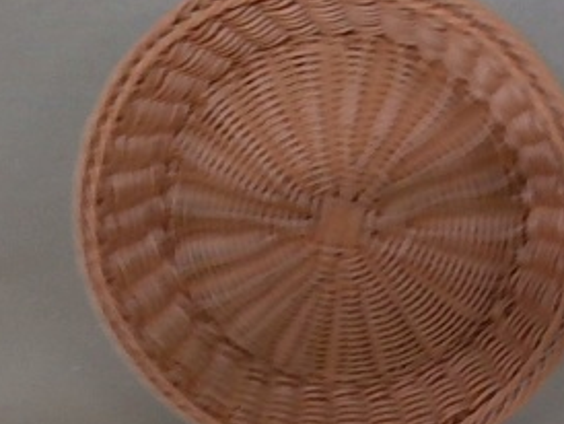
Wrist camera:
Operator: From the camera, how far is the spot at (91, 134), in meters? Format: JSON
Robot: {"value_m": 0.458}
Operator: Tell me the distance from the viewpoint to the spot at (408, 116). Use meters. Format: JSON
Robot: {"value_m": 0.467}
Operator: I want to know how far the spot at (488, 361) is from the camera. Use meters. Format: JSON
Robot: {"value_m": 0.466}
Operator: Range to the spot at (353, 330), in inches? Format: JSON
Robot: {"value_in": 19.7}
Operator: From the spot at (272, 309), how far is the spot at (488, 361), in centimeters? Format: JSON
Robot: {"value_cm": 13.9}
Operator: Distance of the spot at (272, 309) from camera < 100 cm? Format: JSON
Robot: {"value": true}
